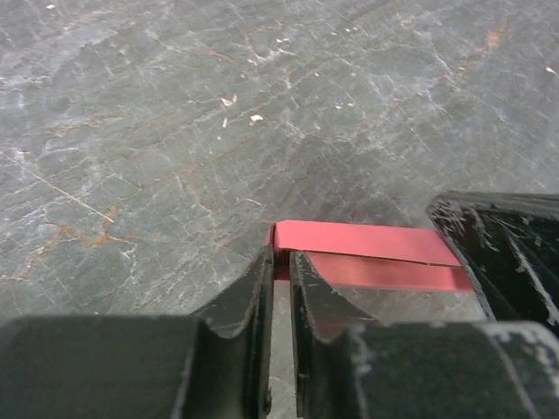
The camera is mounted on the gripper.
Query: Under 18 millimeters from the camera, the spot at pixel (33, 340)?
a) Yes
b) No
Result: b) No
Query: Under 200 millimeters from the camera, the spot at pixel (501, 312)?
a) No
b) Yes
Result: b) Yes
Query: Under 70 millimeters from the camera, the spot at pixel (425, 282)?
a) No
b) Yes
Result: a) No
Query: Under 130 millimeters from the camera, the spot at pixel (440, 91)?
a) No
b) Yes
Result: a) No
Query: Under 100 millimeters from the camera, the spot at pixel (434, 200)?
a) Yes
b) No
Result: b) No
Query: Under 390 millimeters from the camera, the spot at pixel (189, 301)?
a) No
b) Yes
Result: b) Yes
